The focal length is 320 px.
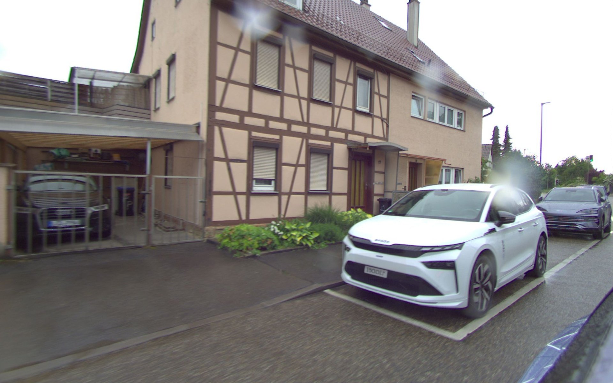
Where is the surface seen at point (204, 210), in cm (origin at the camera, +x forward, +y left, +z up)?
(762, 235, -52)

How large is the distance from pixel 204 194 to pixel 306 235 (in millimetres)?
2618

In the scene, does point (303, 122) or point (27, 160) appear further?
point (27, 160)

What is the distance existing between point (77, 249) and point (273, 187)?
4663 millimetres

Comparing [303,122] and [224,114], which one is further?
[303,122]

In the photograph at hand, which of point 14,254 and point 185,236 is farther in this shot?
point 185,236

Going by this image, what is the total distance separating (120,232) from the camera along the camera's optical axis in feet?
27.4

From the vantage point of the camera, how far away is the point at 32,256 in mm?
5776

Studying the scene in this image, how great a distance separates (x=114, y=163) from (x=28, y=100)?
331 cm

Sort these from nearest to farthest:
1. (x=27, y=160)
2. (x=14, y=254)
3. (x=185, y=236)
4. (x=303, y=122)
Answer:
(x=14, y=254)
(x=185, y=236)
(x=303, y=122)
(x=27, y=160)

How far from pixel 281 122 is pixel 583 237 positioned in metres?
10.3

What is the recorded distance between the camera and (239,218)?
8.23m

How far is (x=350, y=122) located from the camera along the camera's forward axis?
10.6 m

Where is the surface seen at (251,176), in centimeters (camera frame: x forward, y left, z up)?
(842, 135, 30)

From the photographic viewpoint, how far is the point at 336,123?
33.6ft

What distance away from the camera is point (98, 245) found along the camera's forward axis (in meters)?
6.69

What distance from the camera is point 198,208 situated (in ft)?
26.4

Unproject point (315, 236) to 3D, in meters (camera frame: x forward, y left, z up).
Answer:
(7.40, -0.30, -1.09)

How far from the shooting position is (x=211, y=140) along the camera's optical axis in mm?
7724

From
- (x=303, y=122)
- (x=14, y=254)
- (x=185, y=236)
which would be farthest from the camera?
(x=303, y=122)

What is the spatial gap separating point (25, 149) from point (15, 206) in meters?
7.18

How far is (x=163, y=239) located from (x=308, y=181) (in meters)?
4.27

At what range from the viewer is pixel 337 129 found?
33.8ft
